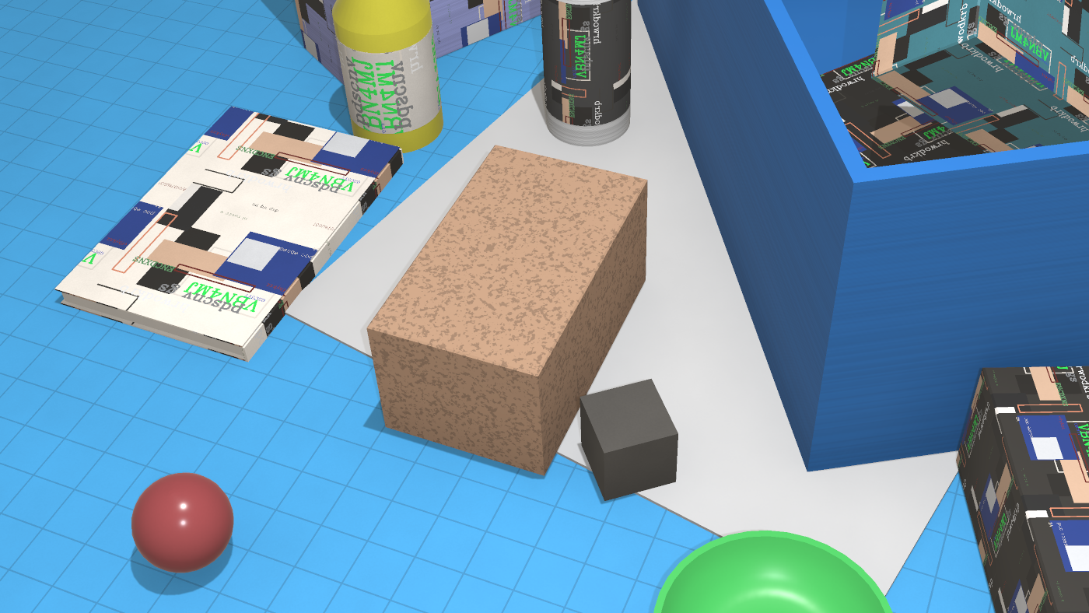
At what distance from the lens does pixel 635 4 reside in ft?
2.907

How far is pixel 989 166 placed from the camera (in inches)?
19.20

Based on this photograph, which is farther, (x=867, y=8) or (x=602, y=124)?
(x=867, y=8)

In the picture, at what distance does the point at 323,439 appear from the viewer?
63.1 cm

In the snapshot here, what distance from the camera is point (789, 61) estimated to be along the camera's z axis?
54.5 centimetres

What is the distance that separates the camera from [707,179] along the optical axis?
2.415 ft

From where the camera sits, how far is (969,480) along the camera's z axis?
1.909ft

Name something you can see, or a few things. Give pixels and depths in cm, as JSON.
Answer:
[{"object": "block", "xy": [628, 439], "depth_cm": 57.7}, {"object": "box", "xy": [512, 307], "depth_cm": 58.8}]

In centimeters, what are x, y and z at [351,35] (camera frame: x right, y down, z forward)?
(-10.6, -15.0, 73.1)

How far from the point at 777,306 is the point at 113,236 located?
0.362 meters

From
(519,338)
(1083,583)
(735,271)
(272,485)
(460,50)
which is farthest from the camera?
(460,50)

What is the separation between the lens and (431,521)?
59.4cm

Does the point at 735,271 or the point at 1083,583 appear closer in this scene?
the point at 1083,583

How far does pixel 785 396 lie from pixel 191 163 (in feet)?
1.213

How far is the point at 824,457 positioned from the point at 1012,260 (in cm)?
12.7

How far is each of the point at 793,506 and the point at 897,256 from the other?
135 millimetres

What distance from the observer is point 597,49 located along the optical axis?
732 mm

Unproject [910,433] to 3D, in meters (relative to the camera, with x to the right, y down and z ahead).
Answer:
(0.164, 0.057, 0.594)
